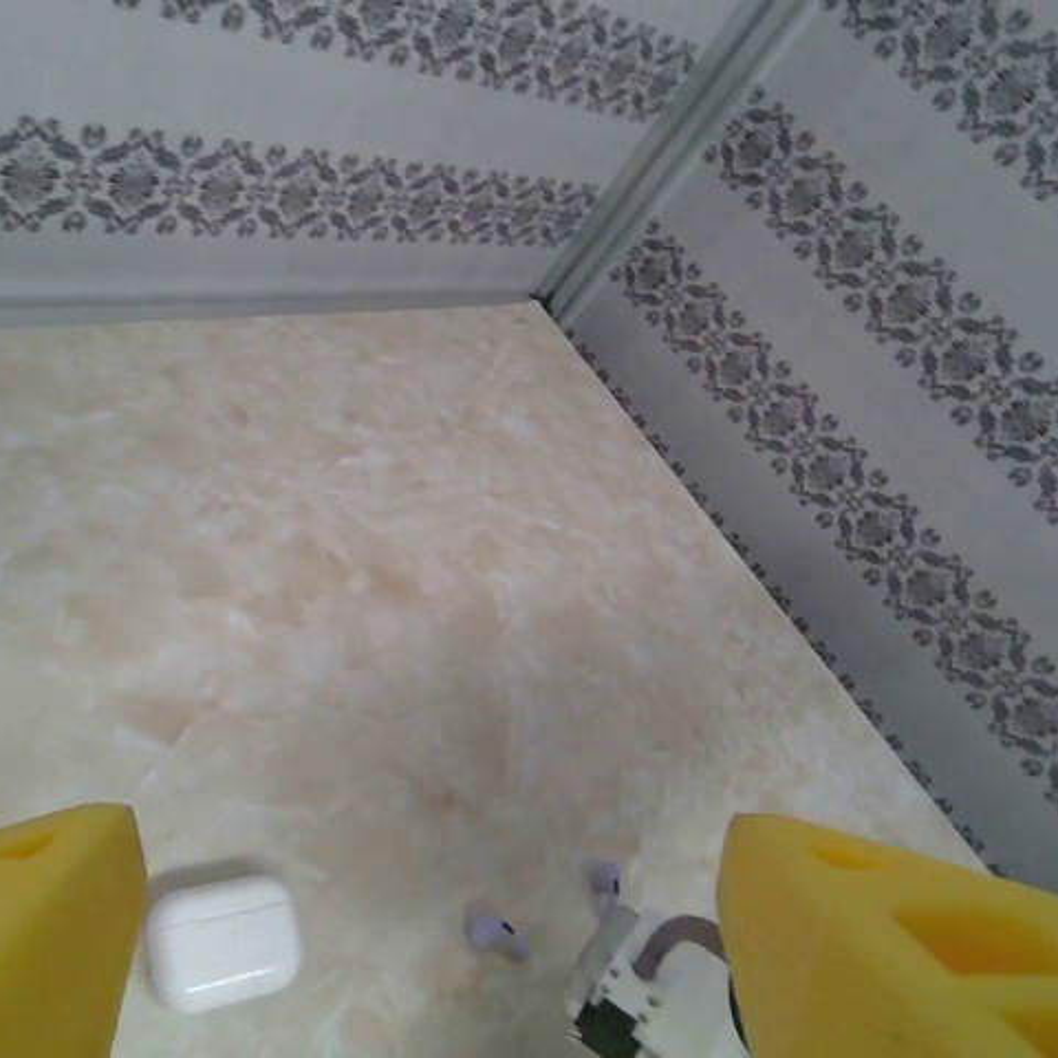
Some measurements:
**How far apart, point to point, are the bench at pixel (287,552) and the closed white case at pixel (223,944)? Measure in centimetres.**
About 21.4 cm

**To grasp the closed white case at pixel (223,944), what opening width is needed? Measure in centimetres.**
About 5.8 cm

